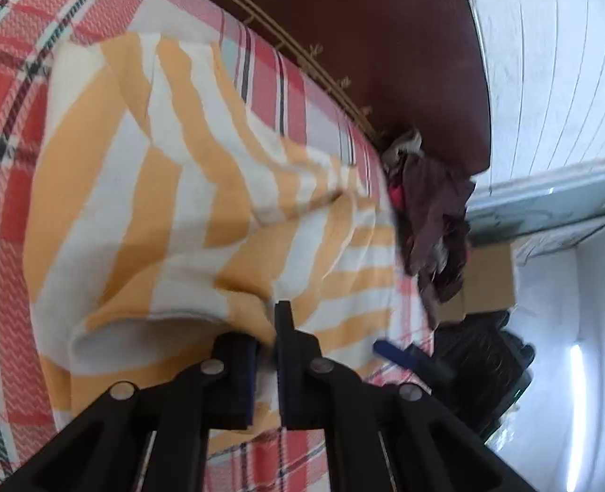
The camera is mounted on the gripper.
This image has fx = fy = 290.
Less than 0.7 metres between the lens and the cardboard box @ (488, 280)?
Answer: No.
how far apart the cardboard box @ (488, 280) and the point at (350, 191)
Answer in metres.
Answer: 1.250
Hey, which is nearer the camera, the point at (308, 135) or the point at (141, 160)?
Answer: point at (141, 160)
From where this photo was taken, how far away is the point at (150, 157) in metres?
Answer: 0.120
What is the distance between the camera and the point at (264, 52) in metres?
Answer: 0.239
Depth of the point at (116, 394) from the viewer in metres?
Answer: 0.060
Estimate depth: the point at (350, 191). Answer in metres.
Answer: 0.284
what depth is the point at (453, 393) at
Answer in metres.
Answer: 0.231
